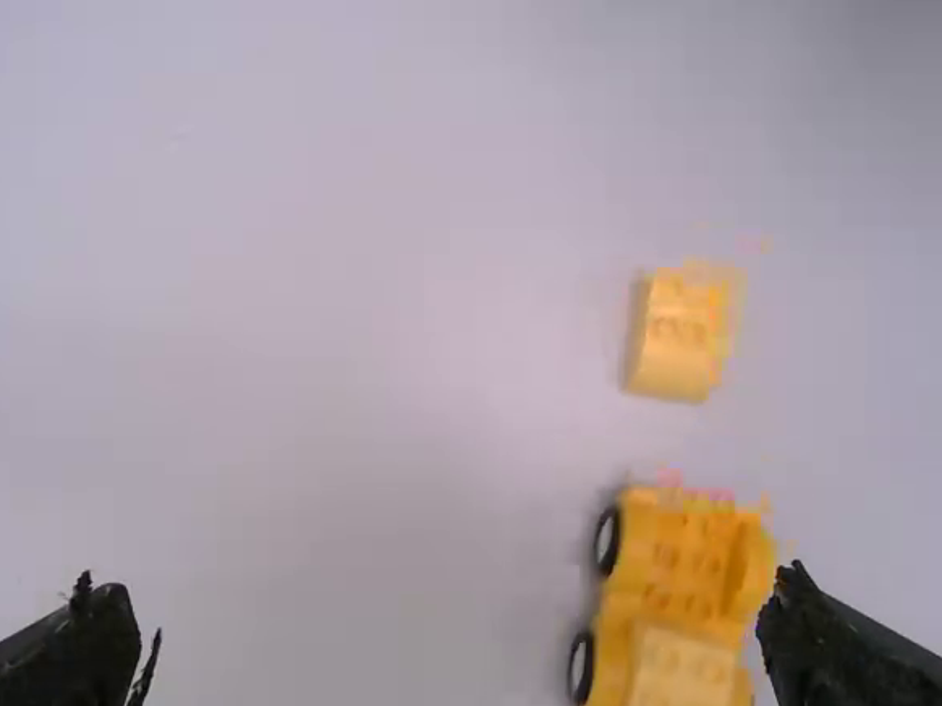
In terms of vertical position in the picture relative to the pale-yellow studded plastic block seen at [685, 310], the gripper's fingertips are further down.
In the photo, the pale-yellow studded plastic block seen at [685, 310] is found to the right of the gripper.
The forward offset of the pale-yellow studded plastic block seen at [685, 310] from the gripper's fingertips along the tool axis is 6.2in.
